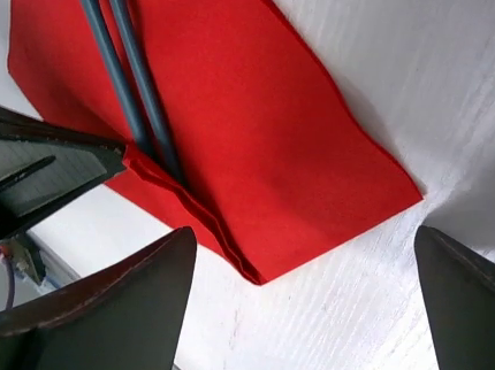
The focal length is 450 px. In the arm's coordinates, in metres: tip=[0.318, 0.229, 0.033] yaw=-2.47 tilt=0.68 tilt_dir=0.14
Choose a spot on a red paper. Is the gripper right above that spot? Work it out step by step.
Red paper: pixel (288, 180)
Spot straight below the gripper: (345, 204)
Error right in the picture ≈ -0.026 m
Error up in the picture ≈ 0.001 m
Picture right, in the arm's axes = (cos(yaw), sin(yaw)) = (cos(-2.47), sin(-2.47)) = (-0.783, -0.622)
Picture up, in the arm's axes = (-sin(yaw), cos(yaw)) = (0.622, -0.783)
Move = error right × picture right + error up × picture up = -0.026 × (-0.783, -0.622) + 0.001 × (0.622, -0.783) = (0.021, 0.015) m
Goal = tip + move = (0.318, 0.229) + (0.021, 0.015) = (0.339, 0.244) m
Distance to move = √(0.021² + 0.015²) = 0.026 m
Lined up (within 0.02 m)? 0.026 ≥ 0.02, so no
